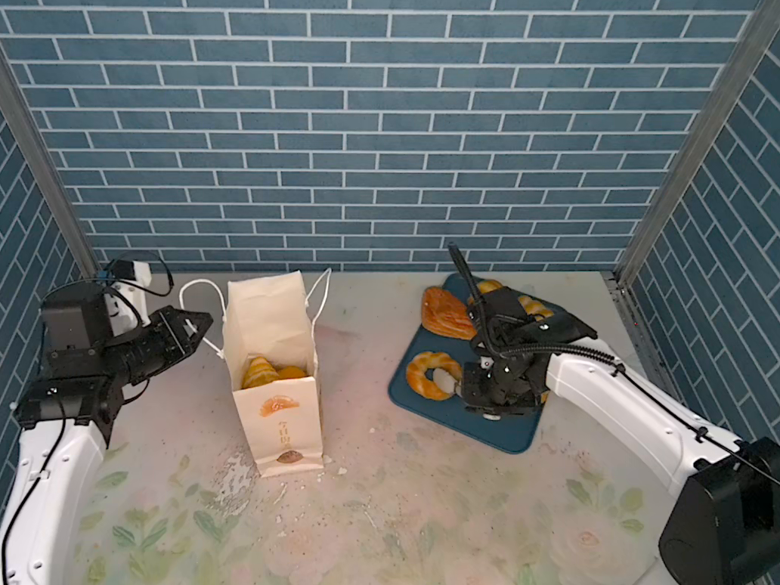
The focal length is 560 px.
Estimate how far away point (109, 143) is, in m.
1.04
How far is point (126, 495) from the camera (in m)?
0.92
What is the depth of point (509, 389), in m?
0.73
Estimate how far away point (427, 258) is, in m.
1.26
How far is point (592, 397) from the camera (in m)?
0.57
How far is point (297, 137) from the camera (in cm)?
102.7
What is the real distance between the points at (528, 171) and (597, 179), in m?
0.14
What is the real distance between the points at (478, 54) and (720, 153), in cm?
47.7
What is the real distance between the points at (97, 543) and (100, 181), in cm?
67.9
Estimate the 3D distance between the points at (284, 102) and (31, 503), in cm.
76.3
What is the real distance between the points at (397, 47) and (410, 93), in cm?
8.2
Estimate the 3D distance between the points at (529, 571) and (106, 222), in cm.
103.7
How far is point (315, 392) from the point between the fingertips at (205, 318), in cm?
18.3
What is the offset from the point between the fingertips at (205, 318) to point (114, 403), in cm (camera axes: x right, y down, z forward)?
-4.7, 9.0, -19.8
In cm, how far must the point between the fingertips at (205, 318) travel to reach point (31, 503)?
35.6
